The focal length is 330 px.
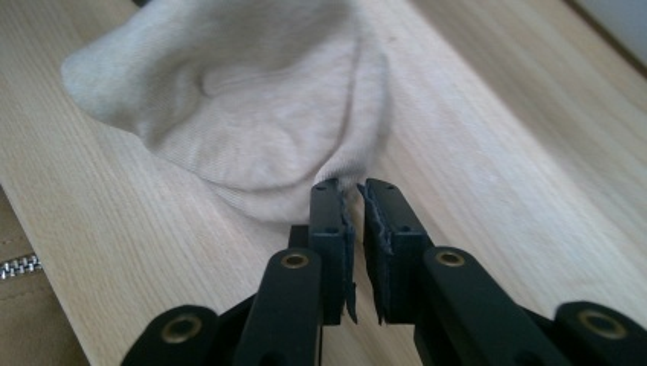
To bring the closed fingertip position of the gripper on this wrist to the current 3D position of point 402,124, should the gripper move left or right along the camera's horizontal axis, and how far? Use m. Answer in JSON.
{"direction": "right", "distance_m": 0.021}

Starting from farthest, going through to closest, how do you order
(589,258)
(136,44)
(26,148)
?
(26,148)
(589,258)
(136,44)

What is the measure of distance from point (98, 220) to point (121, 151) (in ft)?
0.090

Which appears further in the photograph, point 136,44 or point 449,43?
point 449,43

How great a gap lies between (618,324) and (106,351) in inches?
5.66

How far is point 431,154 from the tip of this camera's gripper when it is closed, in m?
0.036

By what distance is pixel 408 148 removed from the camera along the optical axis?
4.82 inches

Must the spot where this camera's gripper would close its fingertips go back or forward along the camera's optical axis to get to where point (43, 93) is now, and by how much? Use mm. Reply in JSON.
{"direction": "forward", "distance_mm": 24}

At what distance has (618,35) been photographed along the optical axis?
118 mm

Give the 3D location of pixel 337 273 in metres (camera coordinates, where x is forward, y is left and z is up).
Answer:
(0.067, -0.003, -0.018)

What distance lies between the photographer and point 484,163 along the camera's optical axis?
0.120 m

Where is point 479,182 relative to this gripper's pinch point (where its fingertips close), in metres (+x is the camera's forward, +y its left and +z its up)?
(0.006, -0.047, 0.007)

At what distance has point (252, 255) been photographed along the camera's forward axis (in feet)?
0.391

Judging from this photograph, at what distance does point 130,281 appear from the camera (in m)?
0.120

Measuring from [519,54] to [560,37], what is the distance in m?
0.017

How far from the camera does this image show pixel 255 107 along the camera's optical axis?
106mm

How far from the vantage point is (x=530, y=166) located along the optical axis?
0.388 ft

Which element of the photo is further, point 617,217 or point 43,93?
point 43,93

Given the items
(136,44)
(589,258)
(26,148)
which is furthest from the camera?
(26,148)

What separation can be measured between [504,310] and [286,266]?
37mm

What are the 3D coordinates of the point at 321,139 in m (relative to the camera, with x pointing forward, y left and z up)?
(0.097, 0.001, 0.013)

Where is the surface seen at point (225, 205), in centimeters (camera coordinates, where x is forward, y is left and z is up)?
(12.3, 3.6, -0.8)

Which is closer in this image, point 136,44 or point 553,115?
point 136,44

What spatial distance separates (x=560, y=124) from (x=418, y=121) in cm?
5.1

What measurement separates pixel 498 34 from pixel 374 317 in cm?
11.6

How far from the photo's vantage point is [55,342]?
12.5 cm

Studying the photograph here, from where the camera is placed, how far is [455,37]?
0.129 m
